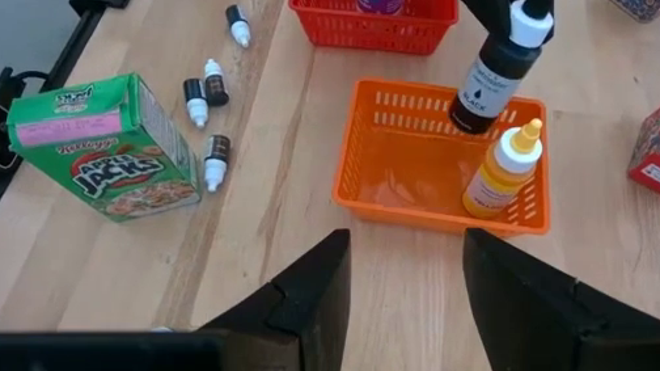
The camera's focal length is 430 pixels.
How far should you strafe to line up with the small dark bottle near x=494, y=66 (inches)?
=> 2.7 in right, approximately.
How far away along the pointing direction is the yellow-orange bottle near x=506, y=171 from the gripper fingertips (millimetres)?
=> It's 163 mm.
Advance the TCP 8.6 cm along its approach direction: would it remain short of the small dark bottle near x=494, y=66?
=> yes
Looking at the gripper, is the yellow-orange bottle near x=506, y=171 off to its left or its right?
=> Pretty sure it's right.
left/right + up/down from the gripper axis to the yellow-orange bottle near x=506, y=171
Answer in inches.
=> Move 3.2 in right and 1.6 in down.
